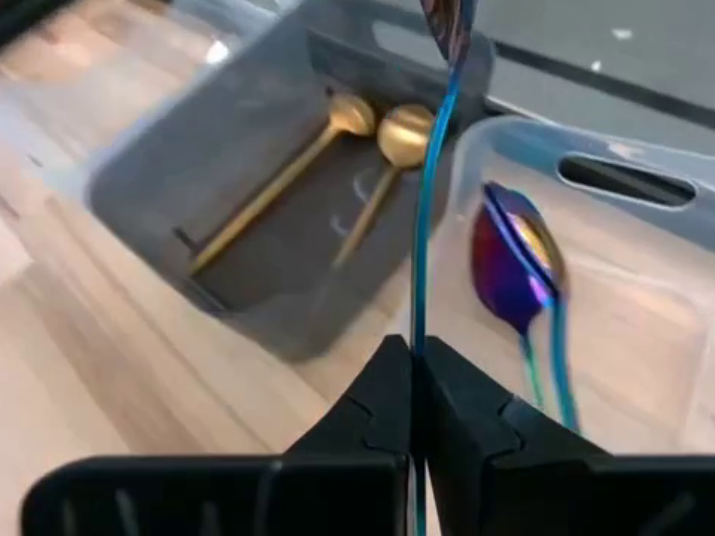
[request] At what distance from the camera does the dark bin at [198, 164] appear?
[reply] 30.8 centimetres
[request] Report the depth value at point [128, 109].
[reply] 43.6 centimetres
[request] If you measured from the camera, would point [362, 337] or point [478, 398] be closer?
[reply] point [478, 398]
[request] Point [186, 195] — depth?
[reply] 31.2 centimetres
[request] depth of point [593, 48]
[reply] 35.6 centimetres
[request] How far from the camera would you say point [26, 171] is?
[reply] 42.1 centimetres
